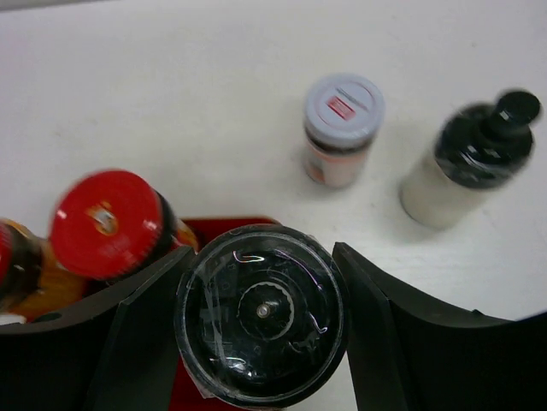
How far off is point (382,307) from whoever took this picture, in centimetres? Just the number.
8.2

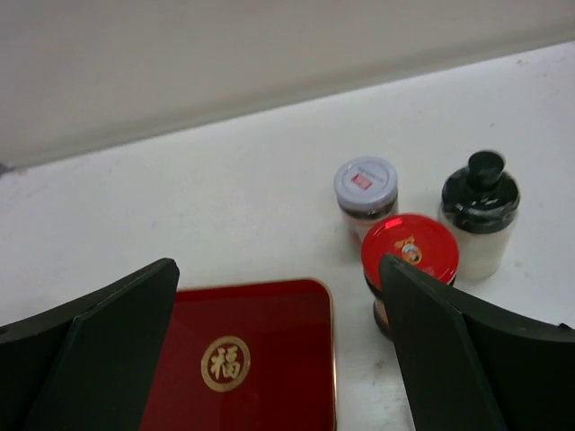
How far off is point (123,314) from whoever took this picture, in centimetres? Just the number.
10.1

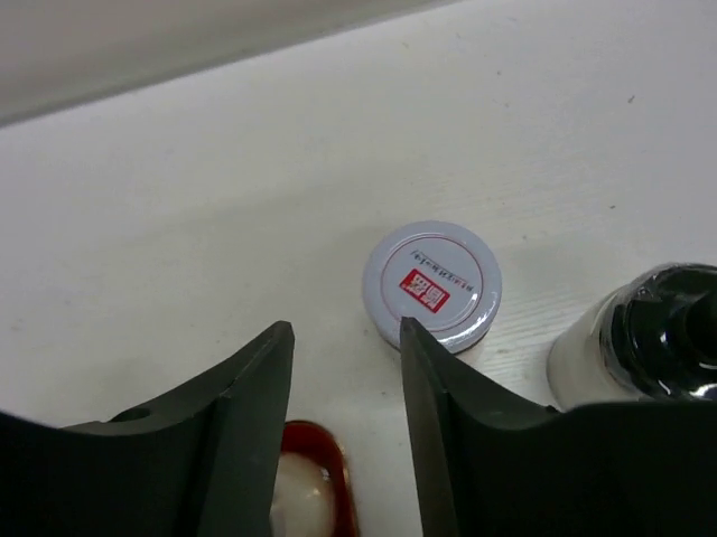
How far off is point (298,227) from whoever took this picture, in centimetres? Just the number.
32.3

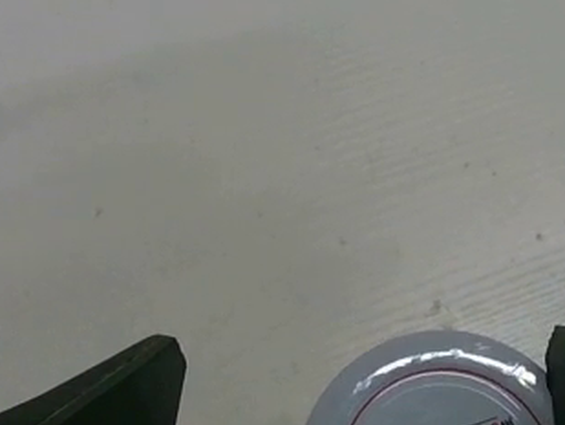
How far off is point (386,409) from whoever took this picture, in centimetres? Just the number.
13.0

